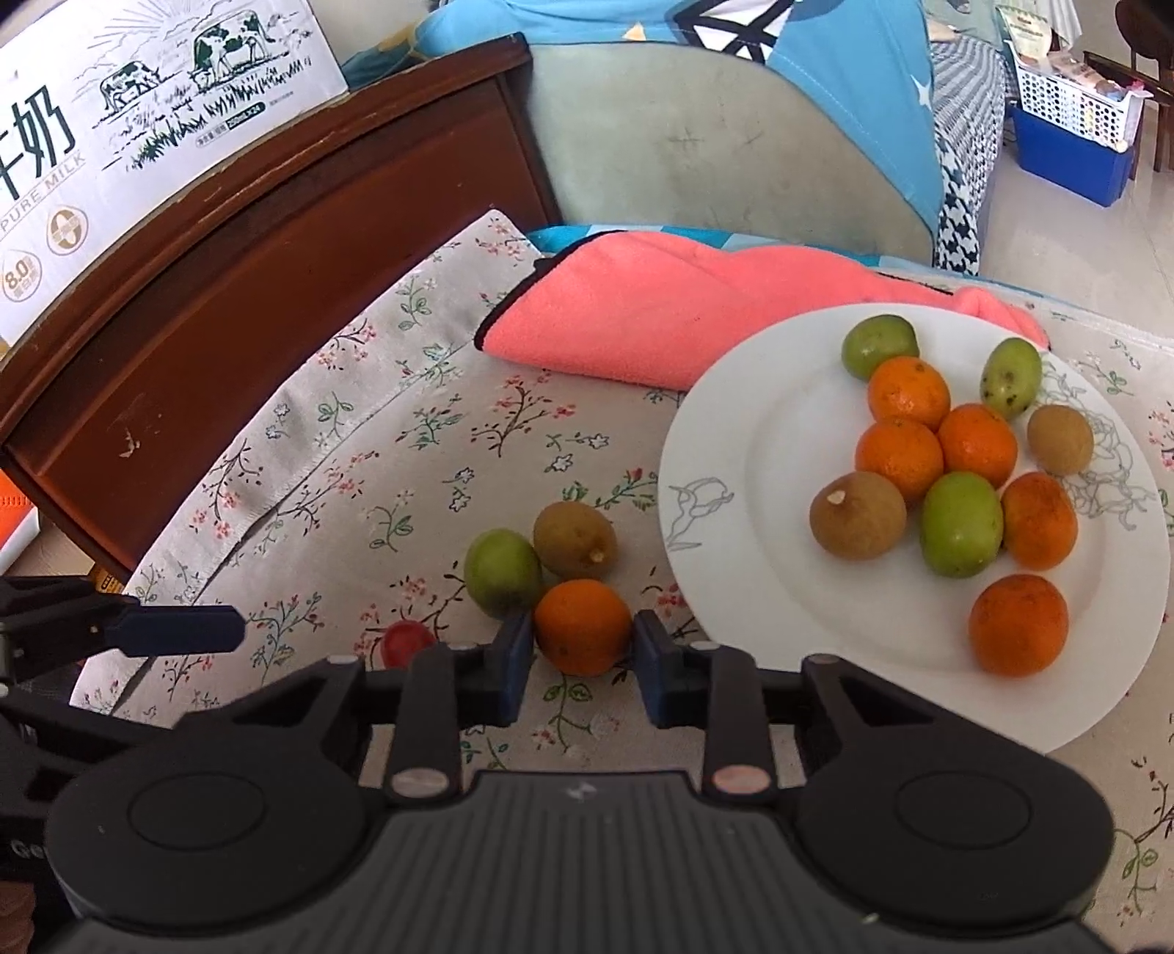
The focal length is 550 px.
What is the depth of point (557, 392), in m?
0.272
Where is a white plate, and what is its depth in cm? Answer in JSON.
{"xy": [734, 470], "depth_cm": 19.3}
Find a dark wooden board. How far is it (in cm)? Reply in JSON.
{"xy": [257, 279], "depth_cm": 27.7}
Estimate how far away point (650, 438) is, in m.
0.234
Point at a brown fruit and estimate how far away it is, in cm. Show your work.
Location: (575, 540)
Opposite edges: (532, 541), (617, 539)
Span in the image = √((617 − 532)² + (541 − 539)²) = 85 px
Real span ≈ 2.9 cm
Distance from the camera = focal length × real span ÷ span in the image = 550 × 2.9 ÷ 85 = 18.8 cm
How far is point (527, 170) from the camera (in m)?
0.407
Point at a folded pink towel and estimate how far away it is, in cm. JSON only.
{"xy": [661, 323], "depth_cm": 24.9}
